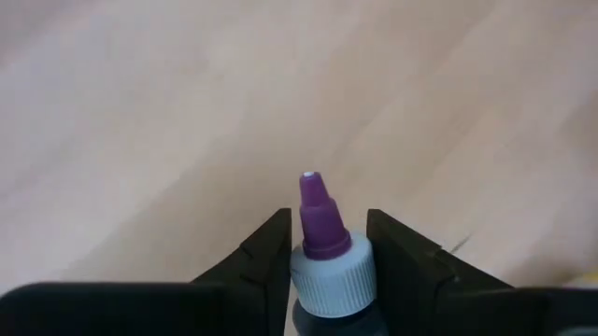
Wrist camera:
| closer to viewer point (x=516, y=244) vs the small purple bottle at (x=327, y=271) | The small purple bottle at (x=327, y=271) |
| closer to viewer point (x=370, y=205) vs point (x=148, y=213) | Point (x=148, y=213) |
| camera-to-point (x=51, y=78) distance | 14.5 centimetres |
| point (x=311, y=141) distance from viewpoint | 17.4 centimetres |
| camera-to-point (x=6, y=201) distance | 13.9 centimetres |
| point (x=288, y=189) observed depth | 17.0 centimetres |
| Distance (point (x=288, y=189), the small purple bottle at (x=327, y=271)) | 9.2 centimetres |
